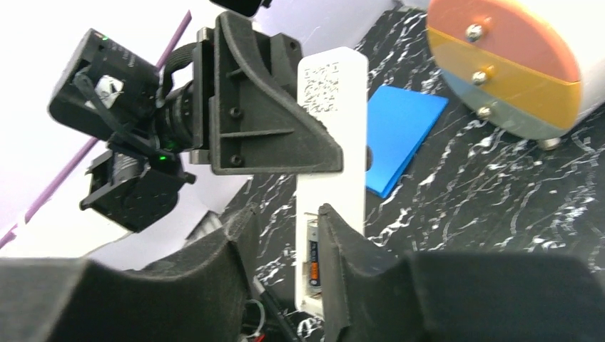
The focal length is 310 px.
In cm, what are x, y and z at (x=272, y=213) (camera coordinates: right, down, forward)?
(-6.9, 8.7, 68.9)

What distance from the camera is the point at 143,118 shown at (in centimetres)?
24.7

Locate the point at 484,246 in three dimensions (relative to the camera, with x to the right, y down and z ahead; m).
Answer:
(0.258, 0.103, 0.437)

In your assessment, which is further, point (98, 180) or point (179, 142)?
point (98, 180)

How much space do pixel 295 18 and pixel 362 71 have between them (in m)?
0.613

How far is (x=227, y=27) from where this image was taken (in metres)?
0.182

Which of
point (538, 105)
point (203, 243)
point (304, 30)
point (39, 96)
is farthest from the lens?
point (304, 30)

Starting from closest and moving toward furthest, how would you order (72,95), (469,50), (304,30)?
(72,95), (469,50), (304,30)

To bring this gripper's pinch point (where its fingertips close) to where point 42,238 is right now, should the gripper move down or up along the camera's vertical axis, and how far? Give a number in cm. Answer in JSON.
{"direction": "down", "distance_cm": 3.9}

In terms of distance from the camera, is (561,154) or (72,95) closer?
(72,95)

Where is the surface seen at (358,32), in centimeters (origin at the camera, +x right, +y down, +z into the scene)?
(14.6, -37.3, 80.9)

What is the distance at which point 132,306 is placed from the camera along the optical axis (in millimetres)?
41

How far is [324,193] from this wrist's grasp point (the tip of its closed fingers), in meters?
0.027

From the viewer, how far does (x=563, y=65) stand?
30.1 cm

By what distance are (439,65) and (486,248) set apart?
29.2 cm

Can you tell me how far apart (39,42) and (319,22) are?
538 mm

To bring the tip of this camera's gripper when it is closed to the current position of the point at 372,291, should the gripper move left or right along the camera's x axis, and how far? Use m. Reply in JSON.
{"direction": "right", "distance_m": 0.018}

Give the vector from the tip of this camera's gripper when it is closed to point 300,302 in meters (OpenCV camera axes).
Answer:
(0.006, 0.058, 0.032)

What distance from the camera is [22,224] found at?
0.914ft

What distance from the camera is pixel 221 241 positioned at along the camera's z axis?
0.094 metres

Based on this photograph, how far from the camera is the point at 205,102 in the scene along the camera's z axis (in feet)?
0.651

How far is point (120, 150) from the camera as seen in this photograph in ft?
0.832

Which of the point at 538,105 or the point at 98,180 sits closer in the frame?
the point at 98,180

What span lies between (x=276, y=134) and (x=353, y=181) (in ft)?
0.171

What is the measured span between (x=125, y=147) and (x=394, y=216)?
422 mm

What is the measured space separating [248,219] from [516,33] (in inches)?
14.08

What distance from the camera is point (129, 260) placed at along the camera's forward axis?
0.728 m
